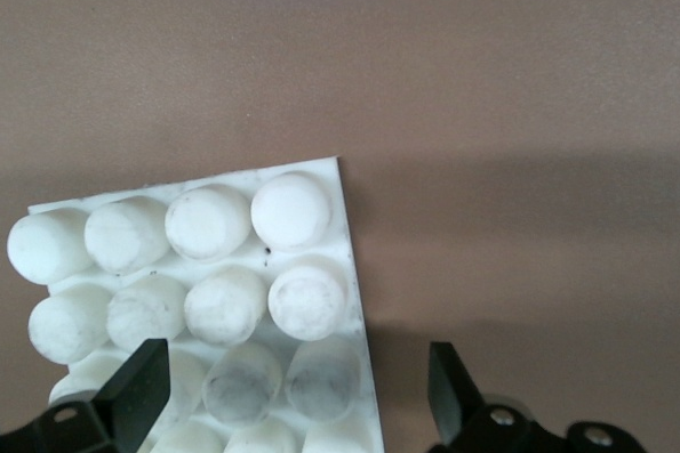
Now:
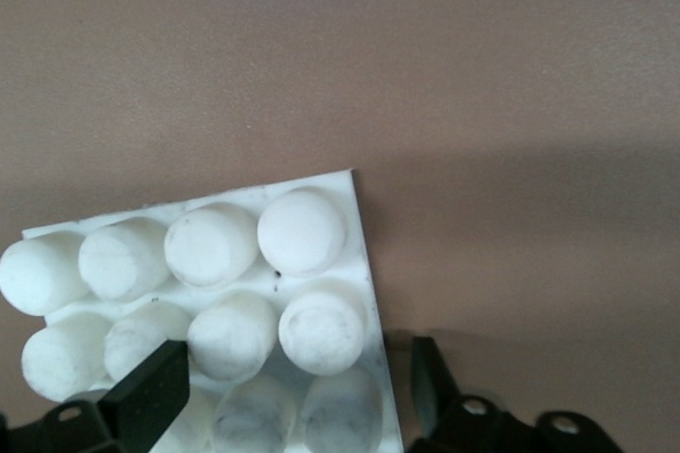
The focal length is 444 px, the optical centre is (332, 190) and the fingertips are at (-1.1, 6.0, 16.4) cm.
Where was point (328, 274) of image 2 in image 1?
[314, 250]
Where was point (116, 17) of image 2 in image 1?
[127, 7]
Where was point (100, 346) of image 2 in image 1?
[103, 313]
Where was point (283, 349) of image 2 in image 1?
[272, 316]
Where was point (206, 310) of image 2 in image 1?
[202, 281]
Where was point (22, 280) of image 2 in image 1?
[30, 251]
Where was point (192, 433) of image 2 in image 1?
[187, 393]
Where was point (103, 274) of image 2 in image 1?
[107, 246]
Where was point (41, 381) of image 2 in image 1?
[47, 345]
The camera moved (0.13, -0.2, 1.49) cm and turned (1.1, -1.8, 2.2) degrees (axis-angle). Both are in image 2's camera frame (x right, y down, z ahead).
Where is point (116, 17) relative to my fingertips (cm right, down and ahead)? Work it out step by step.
Same point in image 1: (127, 7)
Lens distortion: small
Without the rotation = (127, 7) rotated by (-1.1, 1.8, -2.2) degrees = (139, 27)
Disparity in x = 139 - 116 = 23 px
Pixels from centre = 139 - 332 = -193 px
Depth = (focal length * move right - pixels from centre * move ahead) / disparity = (444 * 0.13 - (-193) * 1.49) / 23 = (57.72 - (-287.57)) / 23 = 345.29 / 23 = 15.0 cm
Right of the camera = (x - centre x) * depth / focal length = (116 - 332) * 15.0 / 444 = -7.3 cm
Down from the camera = (y - centre y) * depth / focal length = (17 - 190) * 15.0 / 444 = -5.8 cm
Offset = (right, down, depth) - fingertips = (-7.3, -5.8, 15.0) - (-1.1, 6.0, 16.4) = (-6.2, -11.8, -1.4) cm
Between the fingers? no
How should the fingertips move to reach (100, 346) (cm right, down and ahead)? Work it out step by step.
Same point in image 1: (103, 313)
Lens distortion: small
Without the rotation = (103, 313) rotated by (-1.1, 1.8, -2.2) degrees = (124, 329)
Disparity in x = 124 - 100 = 24 px
Pixels from centre = 124 - 332 = -208 px
Depth = (focal length * move right - pixels from centre * move ahead) / disparity = (444 * 0.13 - (-208) * 1.49) / 24 = (57.72 - (-309.92)) / 24 = 367.64 / 24 = 15.3 cm
Right of the camera ~ -8.1 cm
Down from the camera ~ 5.5 cm
Offset = (right, down, depth) - fingertips = (-8.1, 5.5, 15.3) - (-1.1, 6.0, 16.4) = (-7.0, -0.5, -1.1) cm
Between the fingers? no
